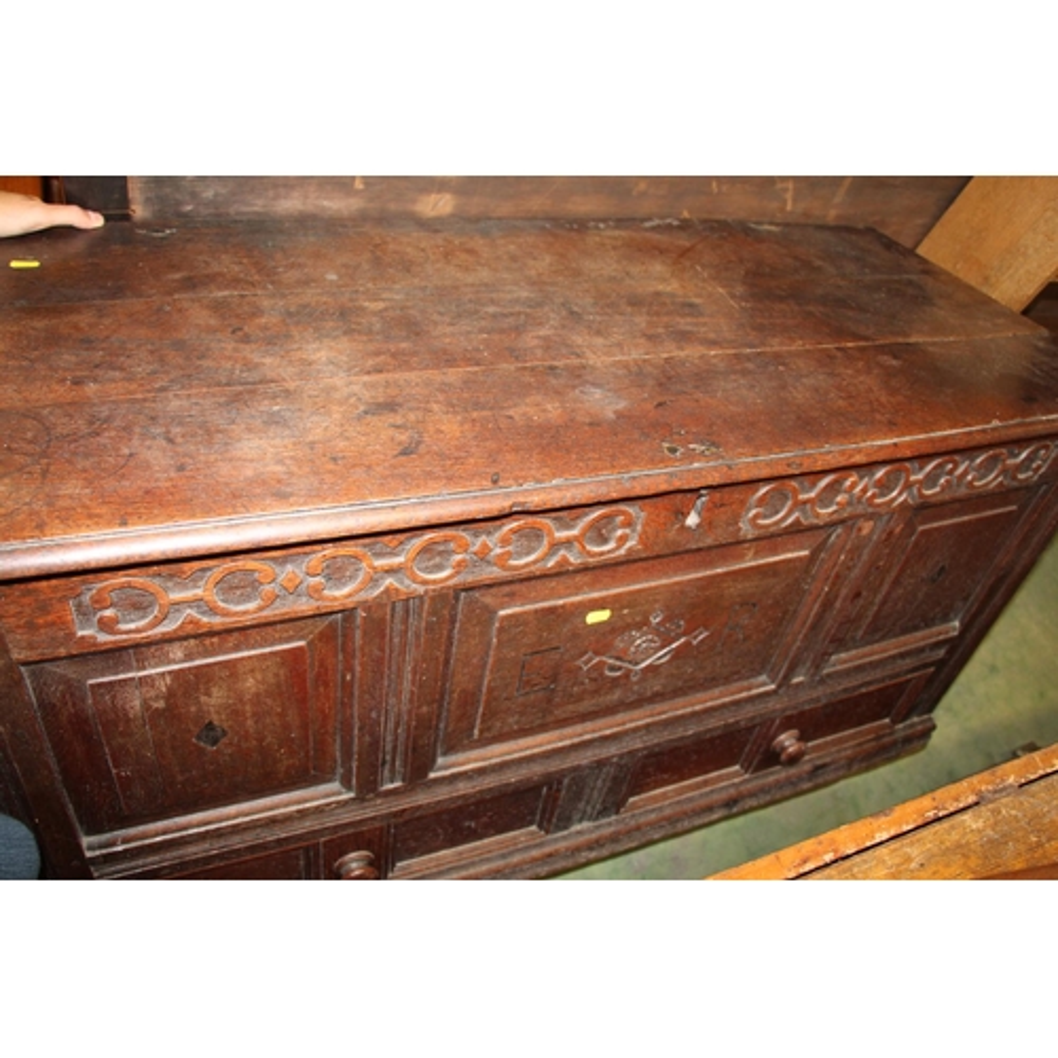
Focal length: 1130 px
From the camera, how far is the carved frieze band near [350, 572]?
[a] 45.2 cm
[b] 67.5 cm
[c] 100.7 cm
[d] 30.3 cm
c
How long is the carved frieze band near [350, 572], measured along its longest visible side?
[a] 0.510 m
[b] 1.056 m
a
